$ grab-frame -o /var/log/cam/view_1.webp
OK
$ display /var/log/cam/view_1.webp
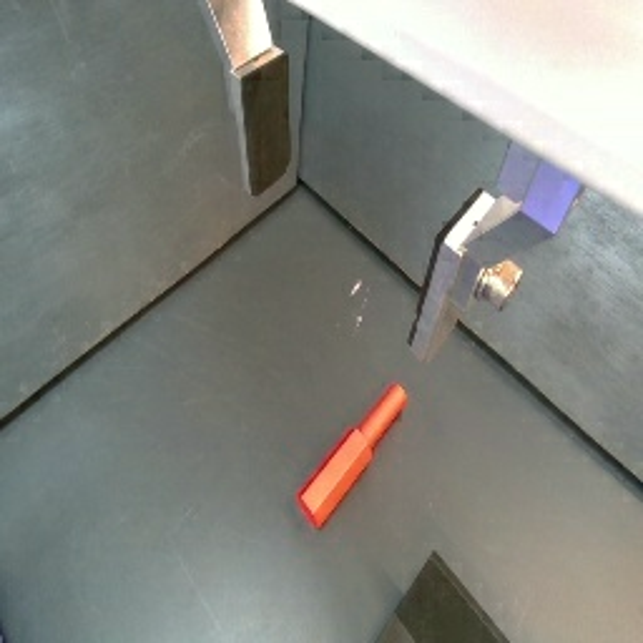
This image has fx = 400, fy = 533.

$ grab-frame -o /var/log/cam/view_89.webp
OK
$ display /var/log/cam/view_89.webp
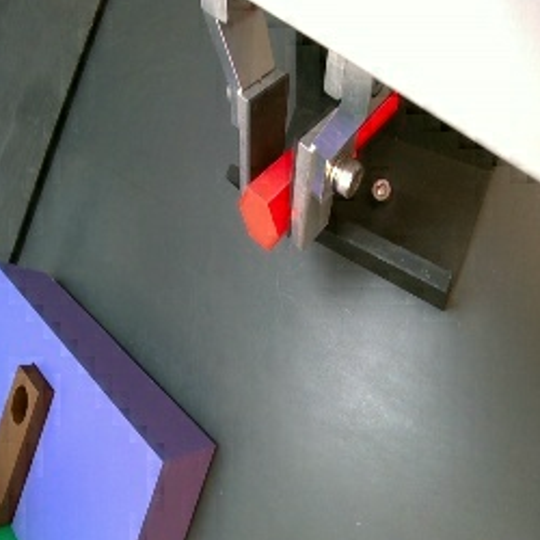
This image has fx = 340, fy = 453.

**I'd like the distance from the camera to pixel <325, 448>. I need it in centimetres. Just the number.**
19.3

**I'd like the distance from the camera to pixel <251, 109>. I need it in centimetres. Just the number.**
13.4

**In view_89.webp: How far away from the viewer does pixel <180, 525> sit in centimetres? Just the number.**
20.8

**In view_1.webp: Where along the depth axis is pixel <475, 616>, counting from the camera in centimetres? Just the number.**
21.3

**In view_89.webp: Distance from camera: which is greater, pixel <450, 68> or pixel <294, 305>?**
pixel <294, 305>

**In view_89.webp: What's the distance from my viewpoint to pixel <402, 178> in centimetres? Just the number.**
19.0

